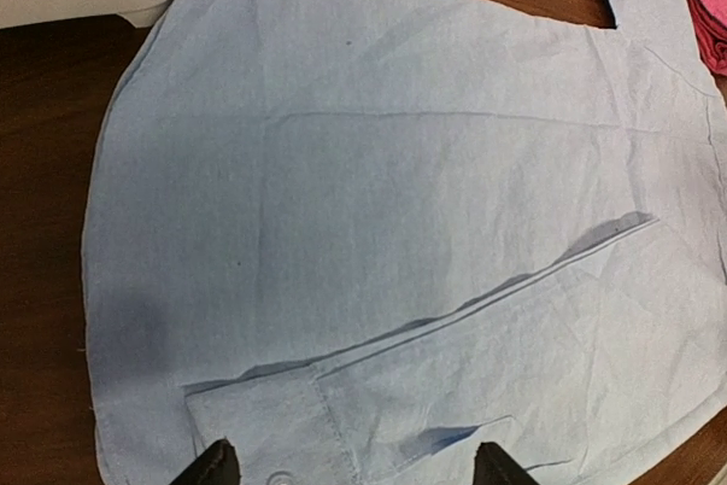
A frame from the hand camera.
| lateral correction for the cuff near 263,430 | left 41 mm |
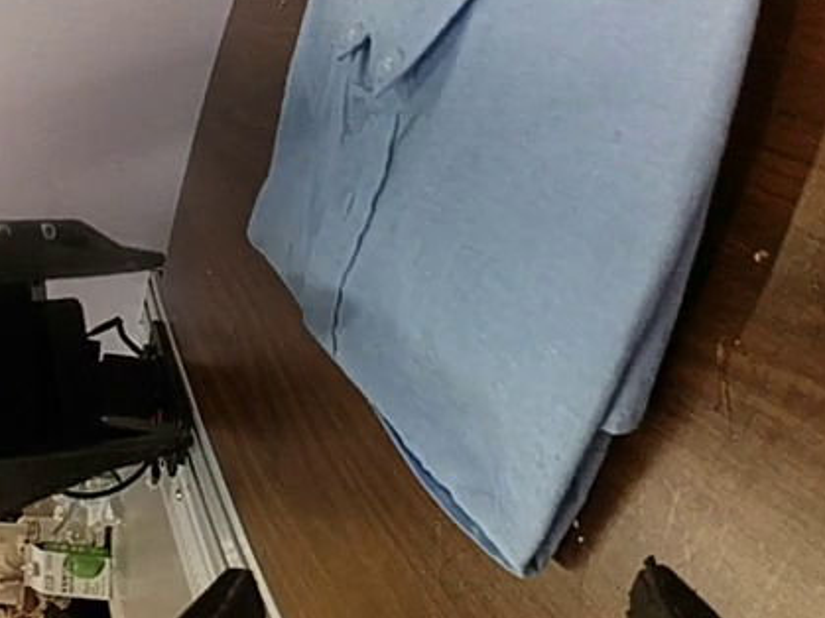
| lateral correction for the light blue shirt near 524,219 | right 22 mm |
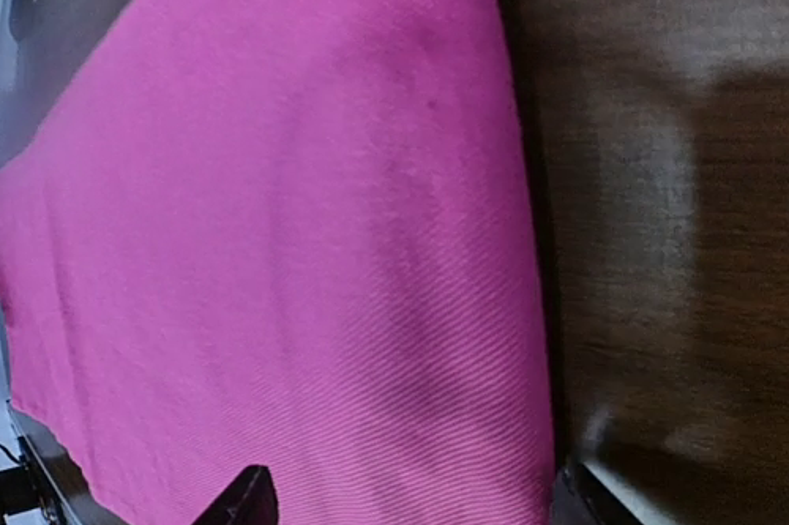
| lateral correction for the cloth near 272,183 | left 36 mm |
